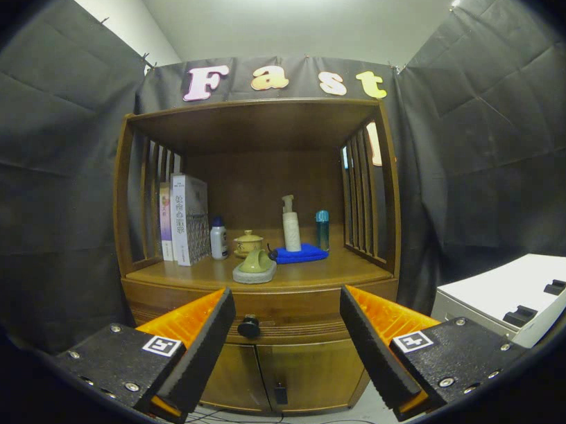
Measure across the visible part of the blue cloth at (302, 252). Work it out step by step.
True size ≈ 11.3 cm
Edge pixels: (277, 255), (322, 250)
Apparent size = √((322 - 277)² + (255 - 250)²) = 45 px
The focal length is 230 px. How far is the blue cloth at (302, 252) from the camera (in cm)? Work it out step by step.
Distance from the camera = focal length × true size / apparent size = 230 × 11.3 / 45 = 57.8 cm
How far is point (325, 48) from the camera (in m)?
1.765
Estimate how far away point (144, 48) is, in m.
1.218
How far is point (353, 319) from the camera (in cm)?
11.0
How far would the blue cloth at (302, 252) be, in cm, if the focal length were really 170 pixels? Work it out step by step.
Distance from the camera = focal length × true size / apparent size = 170 × 11.3 / 45 = 42.7 cm
